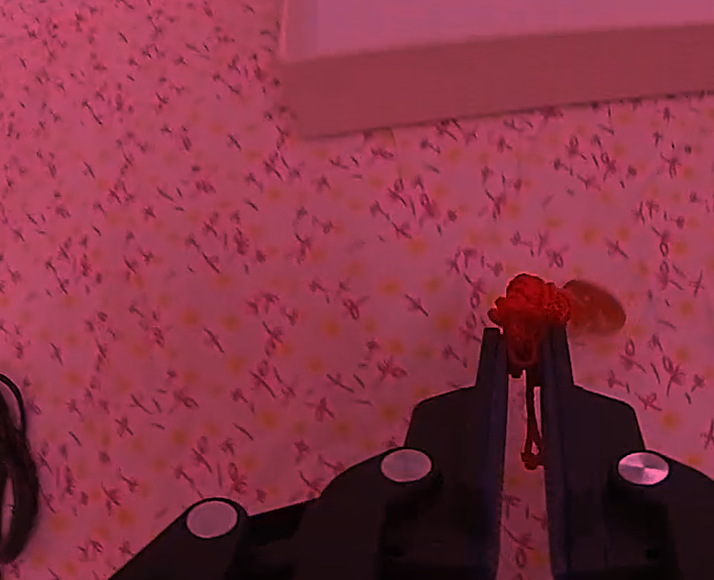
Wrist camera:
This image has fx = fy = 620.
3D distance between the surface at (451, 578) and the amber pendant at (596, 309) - 10 centimetres
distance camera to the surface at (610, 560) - 6 centimetres
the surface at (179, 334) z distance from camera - 17 centimetres
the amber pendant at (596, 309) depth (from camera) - 15 centimetres
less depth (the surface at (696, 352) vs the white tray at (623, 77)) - the surface at (696, 352)
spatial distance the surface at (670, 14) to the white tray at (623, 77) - 5 centimetres
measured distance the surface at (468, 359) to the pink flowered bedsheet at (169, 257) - 9 centimetres
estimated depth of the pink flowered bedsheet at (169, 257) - 18 centimetres
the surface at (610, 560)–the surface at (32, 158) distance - 22 centimetres
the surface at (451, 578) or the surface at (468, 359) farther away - the surface at (468, 359)
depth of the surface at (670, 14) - 19 centimetres
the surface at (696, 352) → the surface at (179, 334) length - 14 centimetres
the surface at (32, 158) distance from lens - 21 centimetres
